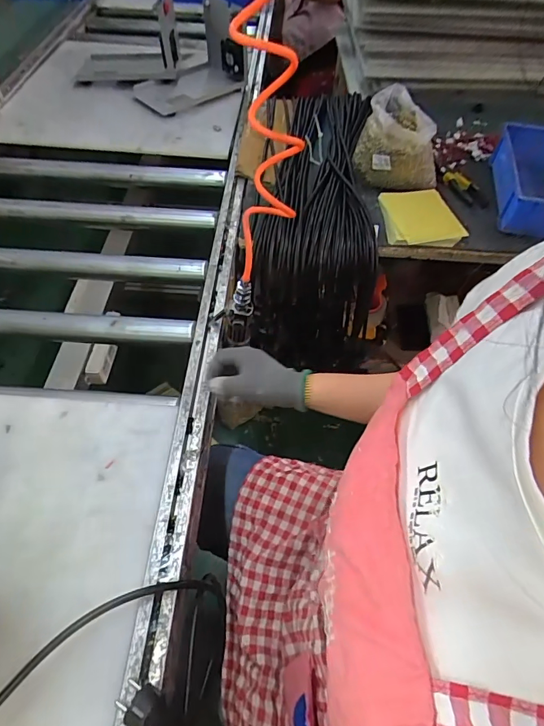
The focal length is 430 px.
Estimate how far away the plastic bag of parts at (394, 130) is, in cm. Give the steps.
Edges: (394, 83), (394, 191)
Actual size ≈ 23.1 cm
Size in the image = 191 - 83 = 108 px
Depth = focal length × actual size / size in the image = 430 × 23.1 / 108 = 92.0 cm
